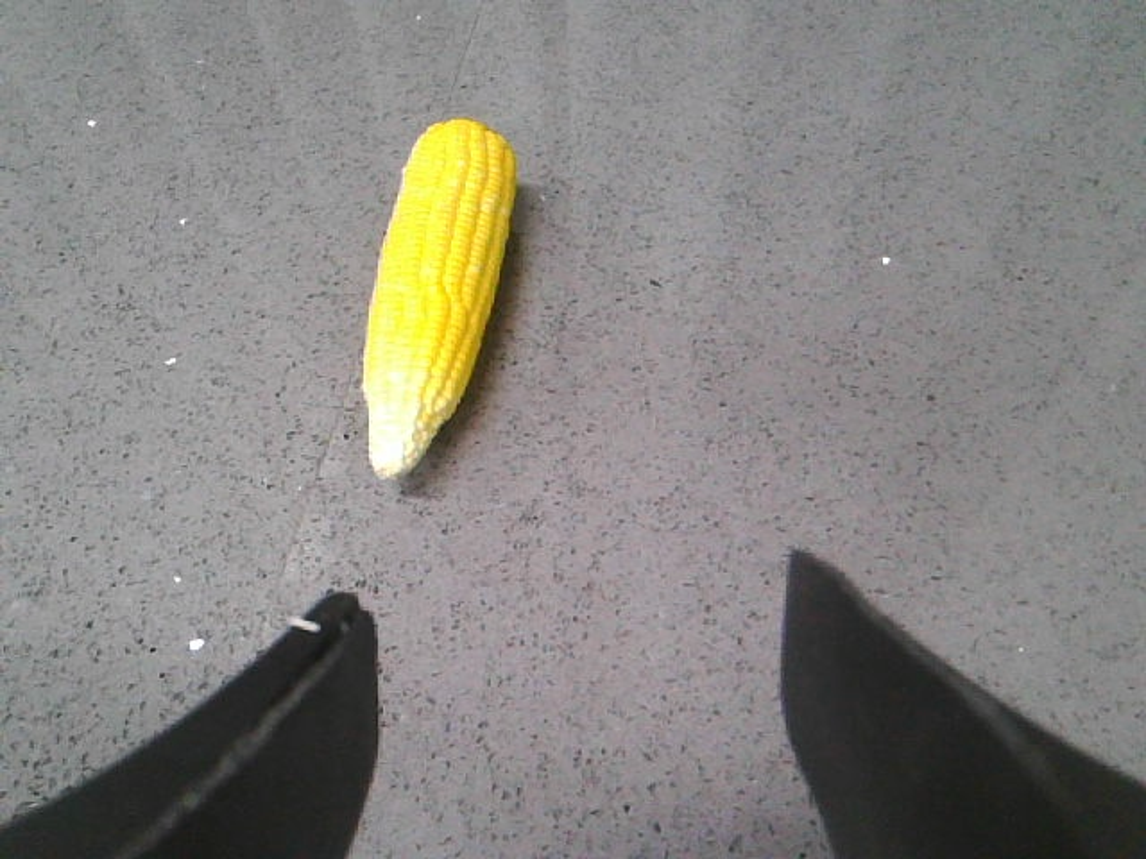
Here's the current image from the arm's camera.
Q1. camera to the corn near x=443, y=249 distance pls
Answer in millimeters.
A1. Approximately 352 millimeters.

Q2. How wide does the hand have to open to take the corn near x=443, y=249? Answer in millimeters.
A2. Approximately 46 millimeters.

